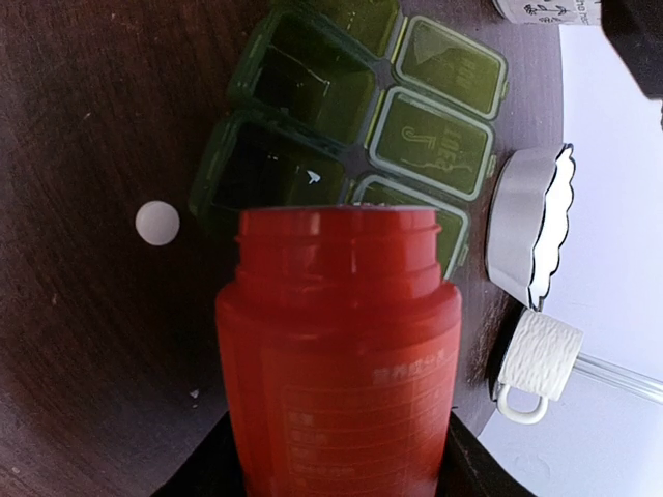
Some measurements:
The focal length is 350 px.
**Question:** The point at (384,12) from the point at (247,345), distance? Measure in cm.
**Answer:** 9.8 centimetres.

**Question:** The point at (99,209) from the point at (457,294), distance? Measure in cm.
**Answer:** 8.5 centimetres.

**Question:** The point at (122,152) from the point at (82,234), distance? Measure in cm.
**Answer:** 2.2 centimetres.

